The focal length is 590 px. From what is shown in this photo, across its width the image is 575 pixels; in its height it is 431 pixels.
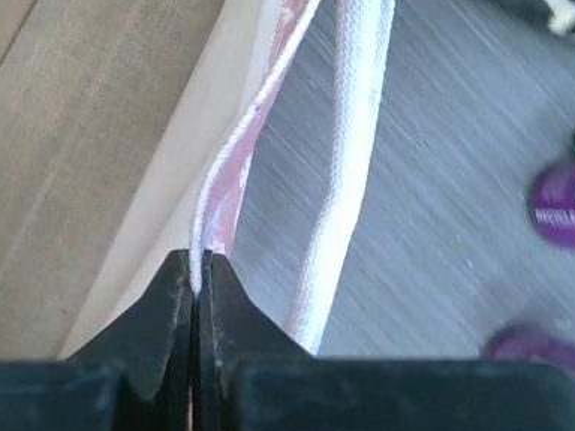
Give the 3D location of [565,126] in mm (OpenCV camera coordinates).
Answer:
(203, -66, 462)

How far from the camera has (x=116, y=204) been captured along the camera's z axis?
0.38m

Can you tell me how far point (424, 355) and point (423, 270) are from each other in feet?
0.20

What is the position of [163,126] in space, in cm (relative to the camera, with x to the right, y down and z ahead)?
(-8.1, -5.9, 38.0)

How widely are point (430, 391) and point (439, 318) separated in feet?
1.39

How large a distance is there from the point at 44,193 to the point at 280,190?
0.519 ft

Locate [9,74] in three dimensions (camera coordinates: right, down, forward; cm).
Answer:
(-17.7, -9.1, 35.4)

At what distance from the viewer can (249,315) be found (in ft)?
0.33

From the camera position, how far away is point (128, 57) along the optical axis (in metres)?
0.37

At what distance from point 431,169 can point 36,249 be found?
0.915 ft

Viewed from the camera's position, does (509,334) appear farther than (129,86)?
Yes

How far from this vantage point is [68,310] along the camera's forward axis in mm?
372

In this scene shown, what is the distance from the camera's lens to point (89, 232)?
0.38 meters

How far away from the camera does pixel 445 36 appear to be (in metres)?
0.43

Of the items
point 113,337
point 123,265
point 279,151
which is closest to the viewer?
point 113,337

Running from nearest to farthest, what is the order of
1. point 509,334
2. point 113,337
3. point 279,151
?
point 113,337 < point 279,151 < point 509,334

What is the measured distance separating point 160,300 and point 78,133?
0.29 m

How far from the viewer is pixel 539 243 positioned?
461 millimetres

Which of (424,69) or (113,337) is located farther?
(424,69)

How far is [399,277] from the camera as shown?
0.43m

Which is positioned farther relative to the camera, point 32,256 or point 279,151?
point 279,151

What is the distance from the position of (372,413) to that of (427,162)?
0.41 meters

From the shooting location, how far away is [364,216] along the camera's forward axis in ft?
1.39
